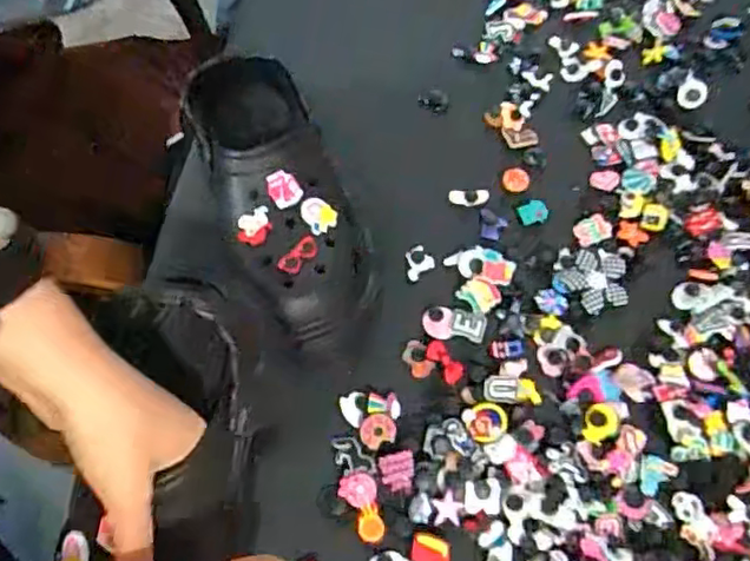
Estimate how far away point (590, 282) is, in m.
0.552
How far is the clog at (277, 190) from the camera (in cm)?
53.0
